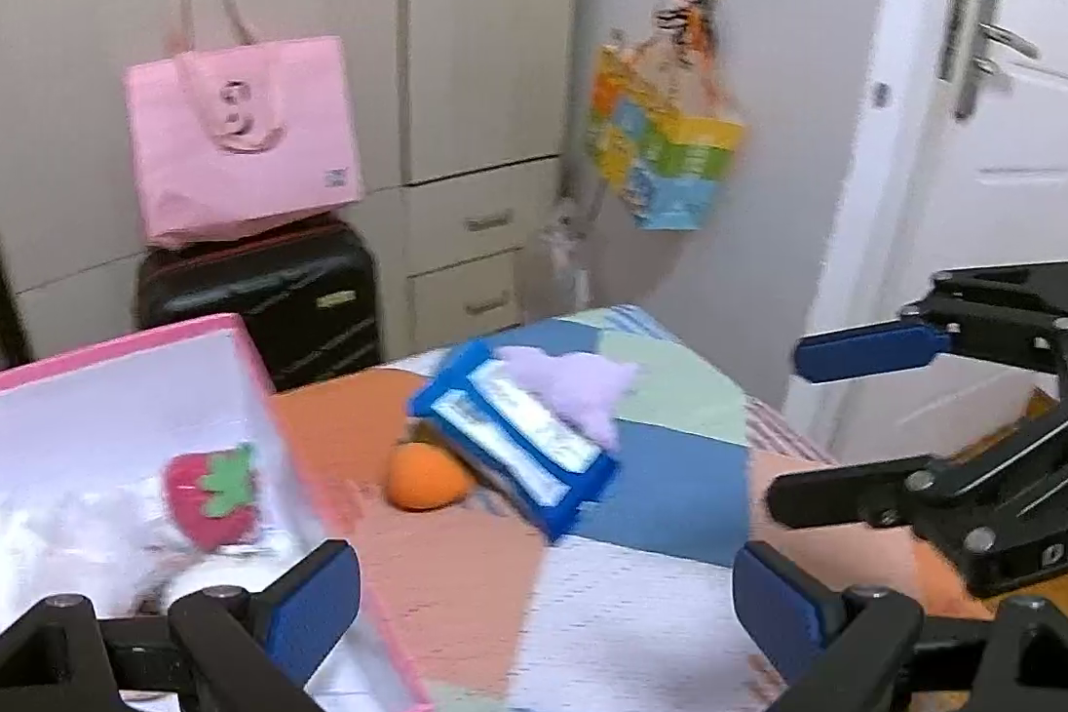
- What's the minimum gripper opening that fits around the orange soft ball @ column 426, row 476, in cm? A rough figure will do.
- About 6 centimetres.
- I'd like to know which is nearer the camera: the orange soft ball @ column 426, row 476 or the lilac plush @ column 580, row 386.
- The orange soft ball.
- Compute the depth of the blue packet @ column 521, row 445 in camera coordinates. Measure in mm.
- About 451 millimetres.
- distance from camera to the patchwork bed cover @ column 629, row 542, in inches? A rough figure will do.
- About 17 inches.
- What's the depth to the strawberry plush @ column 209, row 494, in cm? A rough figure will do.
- About 36 centimetres.
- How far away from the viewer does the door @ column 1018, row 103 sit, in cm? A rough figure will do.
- About 90 centimetres.
